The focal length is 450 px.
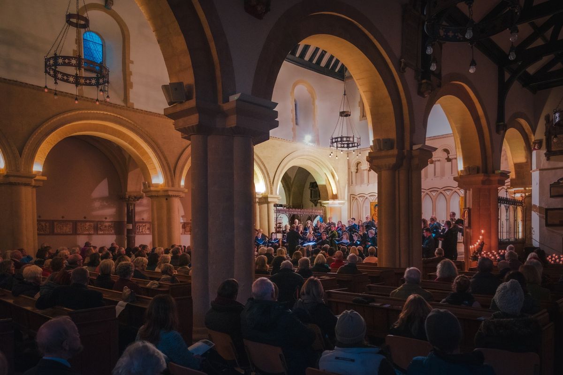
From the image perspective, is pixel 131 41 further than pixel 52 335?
Yes

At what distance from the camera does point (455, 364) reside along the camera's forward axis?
2.57 metres

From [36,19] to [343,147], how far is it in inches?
484

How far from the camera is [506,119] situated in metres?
14.1

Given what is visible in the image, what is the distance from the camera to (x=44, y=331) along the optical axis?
98.0 inches

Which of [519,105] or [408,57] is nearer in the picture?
[408,57]

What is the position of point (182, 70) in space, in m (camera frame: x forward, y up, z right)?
(5.94, 1.55, -1.31)

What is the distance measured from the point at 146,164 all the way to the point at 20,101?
14.5 feet

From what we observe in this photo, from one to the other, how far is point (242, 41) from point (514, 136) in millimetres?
13097

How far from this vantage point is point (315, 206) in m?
28.0

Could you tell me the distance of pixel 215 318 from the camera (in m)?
4.13

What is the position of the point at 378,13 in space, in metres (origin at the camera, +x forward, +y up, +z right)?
(9.09, 3.53, 1.96)

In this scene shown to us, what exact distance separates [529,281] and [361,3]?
5.92m

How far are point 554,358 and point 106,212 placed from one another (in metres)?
16.5

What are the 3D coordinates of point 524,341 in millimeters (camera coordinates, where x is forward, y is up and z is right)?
(3230, -1112, 1746)

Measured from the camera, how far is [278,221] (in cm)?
2580

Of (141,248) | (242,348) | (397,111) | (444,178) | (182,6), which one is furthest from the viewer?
(444,178)

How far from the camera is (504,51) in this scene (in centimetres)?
1375

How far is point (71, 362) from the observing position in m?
4.39

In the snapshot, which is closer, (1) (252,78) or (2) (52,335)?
(2) (52,335)

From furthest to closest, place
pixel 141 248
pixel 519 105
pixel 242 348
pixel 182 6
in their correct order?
1. pixel 519 105
2. pixel 141 248
3. pixel 182 6
4. pixel 242 348

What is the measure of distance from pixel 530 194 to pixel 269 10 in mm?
14199

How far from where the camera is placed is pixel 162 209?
15898 millimetres
